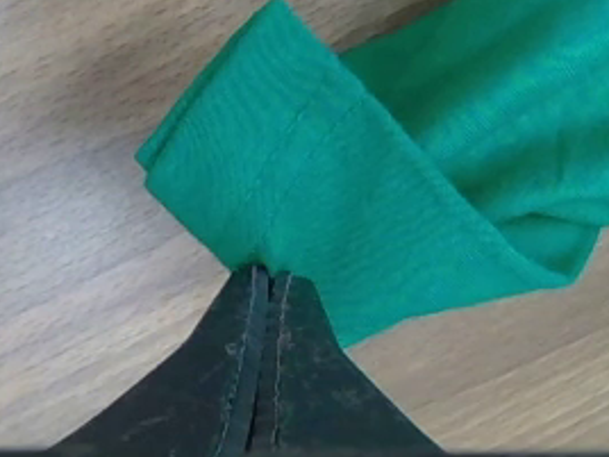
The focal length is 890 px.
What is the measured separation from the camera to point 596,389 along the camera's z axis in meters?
0.248

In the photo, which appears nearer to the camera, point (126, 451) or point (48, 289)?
point (126, 451)

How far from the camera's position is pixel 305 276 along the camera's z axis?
148mm

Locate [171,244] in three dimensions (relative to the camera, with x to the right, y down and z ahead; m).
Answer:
(-0.030, 0.003, 0.202)

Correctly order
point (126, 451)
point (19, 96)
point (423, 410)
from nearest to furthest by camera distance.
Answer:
1. point (126, 451)
2. point (19, 96)
3. point (423, 410)

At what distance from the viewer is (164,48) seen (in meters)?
0.183

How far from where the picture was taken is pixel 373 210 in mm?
149

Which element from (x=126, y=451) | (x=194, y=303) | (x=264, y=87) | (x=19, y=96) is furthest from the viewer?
(x=194, y=303)

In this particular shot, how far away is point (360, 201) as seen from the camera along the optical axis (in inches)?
5.87

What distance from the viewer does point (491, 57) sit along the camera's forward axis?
18.1cm

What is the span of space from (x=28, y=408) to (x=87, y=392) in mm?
14

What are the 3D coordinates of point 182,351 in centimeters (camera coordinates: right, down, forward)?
(-1.5, 1.5, 10.7)

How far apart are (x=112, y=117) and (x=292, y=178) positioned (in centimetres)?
5.7

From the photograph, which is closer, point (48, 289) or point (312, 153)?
point (312, 153)

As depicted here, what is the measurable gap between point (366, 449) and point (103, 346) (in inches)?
5.57

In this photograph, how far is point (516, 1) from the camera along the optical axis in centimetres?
18.1

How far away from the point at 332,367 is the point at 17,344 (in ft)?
0.411

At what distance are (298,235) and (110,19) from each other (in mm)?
64

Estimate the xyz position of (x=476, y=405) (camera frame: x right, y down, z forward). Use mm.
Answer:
(46, 48, 242)

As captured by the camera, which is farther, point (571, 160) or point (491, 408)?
point (491, 408)

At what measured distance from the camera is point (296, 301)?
5.02 inches

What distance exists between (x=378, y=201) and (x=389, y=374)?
0.092 m

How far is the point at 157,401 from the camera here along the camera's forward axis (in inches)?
3.60
